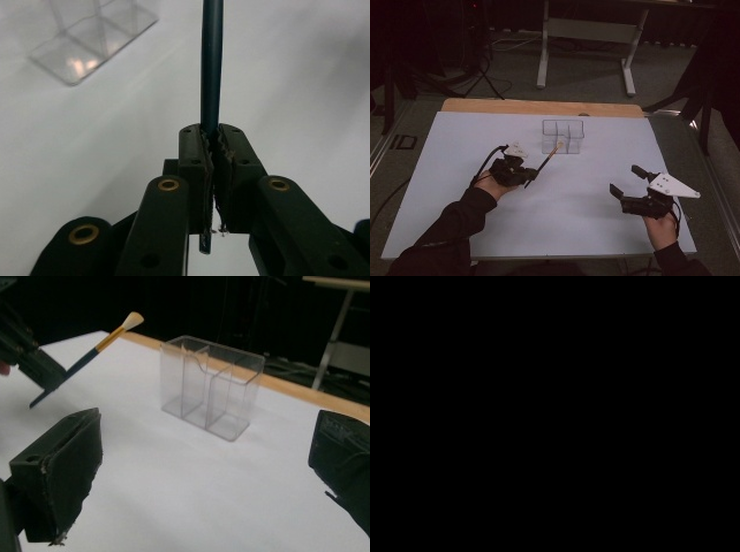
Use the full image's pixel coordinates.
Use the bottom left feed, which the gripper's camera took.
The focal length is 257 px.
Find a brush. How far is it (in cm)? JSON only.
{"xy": [90, 355], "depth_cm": 25.5}
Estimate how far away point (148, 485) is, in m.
0.27
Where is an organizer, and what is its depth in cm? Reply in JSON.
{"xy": [212, 386], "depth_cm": 31.5}
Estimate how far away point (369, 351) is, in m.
1.39
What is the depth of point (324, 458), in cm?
8.0
